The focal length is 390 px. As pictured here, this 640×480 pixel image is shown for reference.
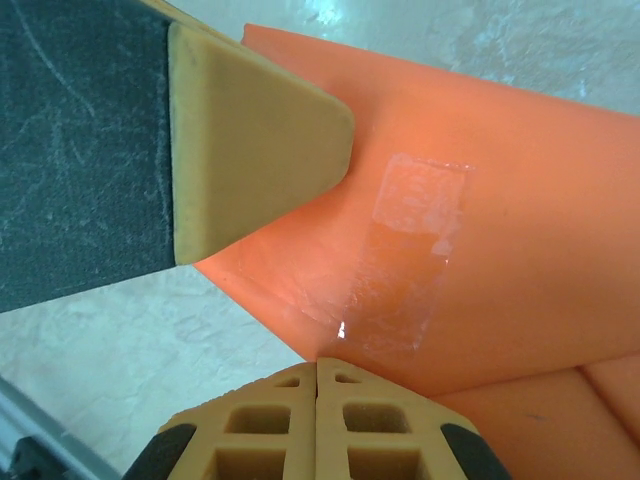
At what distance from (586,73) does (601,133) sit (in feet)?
0.58

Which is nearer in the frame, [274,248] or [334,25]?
[274,248]

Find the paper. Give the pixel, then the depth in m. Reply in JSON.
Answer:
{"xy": [530, 251], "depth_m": 0.072}

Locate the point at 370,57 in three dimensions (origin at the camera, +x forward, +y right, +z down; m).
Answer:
(0.090, 0.012, -0.041)

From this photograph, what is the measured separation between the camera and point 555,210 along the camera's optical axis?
0.07m

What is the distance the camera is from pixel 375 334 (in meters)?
0.08

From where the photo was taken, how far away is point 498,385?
75mm

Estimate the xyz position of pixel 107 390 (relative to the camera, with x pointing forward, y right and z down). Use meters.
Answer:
(0.346, -0.186, 0.136)

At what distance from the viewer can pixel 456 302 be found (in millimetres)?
76

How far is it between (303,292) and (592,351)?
5.7 cm

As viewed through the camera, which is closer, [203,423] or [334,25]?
[203,423]

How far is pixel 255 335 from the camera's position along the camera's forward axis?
28.0cm

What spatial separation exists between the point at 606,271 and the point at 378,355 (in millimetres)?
44

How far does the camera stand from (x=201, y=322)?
0.31 metres

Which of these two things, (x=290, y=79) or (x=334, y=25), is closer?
(x=290, y=79)

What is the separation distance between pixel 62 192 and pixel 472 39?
0.25 m

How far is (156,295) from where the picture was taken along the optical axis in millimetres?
334

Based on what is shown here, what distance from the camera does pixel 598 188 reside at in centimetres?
6.9
